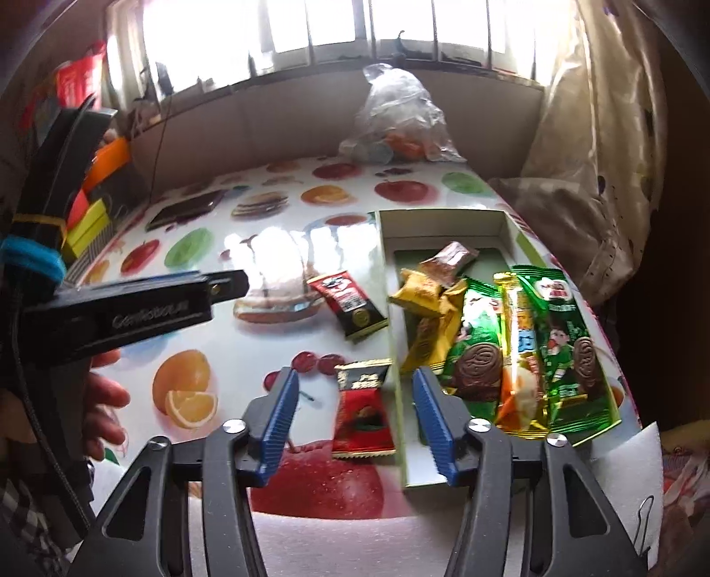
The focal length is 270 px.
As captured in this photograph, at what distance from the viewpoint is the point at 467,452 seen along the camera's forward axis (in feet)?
0.217

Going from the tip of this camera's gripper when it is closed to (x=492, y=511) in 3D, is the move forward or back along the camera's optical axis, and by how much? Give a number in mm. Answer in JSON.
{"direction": "back", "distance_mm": 89}

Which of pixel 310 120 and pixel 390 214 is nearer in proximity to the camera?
pixel 390 214

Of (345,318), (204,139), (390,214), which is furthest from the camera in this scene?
(204,139)

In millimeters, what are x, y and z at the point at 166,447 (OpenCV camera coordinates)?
(-57, 44, 60)

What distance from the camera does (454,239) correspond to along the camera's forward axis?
28.0cm

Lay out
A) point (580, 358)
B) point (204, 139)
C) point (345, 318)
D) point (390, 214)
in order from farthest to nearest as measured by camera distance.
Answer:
point (204, 139), point (390, 214), point (345, 318), point (580, 358)

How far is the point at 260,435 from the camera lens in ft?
0.232

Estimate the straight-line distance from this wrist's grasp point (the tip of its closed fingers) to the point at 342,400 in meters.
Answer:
0.043

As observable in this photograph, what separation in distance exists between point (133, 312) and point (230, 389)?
0.129 m

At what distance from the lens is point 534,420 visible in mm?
120

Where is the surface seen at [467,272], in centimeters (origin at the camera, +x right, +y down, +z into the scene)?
(10.9, -2.8, 24.5)

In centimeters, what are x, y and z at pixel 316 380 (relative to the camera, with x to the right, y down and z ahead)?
(-2.7, 5.5, 18.7)

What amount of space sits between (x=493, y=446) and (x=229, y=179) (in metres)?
0.635

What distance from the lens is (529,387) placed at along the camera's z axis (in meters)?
0.128

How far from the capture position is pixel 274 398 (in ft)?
0.296

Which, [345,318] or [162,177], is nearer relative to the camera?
[345,318]

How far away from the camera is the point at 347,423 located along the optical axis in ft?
0.510

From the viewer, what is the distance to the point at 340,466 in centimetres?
14.5

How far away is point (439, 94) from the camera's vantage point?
0.468 meters

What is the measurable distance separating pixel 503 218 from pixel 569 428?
231mm

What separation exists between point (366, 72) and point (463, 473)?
1.845 feet

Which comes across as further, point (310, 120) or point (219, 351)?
point (310, 120)

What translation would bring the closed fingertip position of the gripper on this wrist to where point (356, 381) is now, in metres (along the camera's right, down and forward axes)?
(0.001, 0.014, 0.041)

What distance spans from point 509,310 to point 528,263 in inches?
3.56

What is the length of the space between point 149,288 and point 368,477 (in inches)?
5.89

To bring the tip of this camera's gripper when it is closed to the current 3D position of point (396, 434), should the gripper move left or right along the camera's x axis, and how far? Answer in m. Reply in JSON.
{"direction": "right", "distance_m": 0.025}
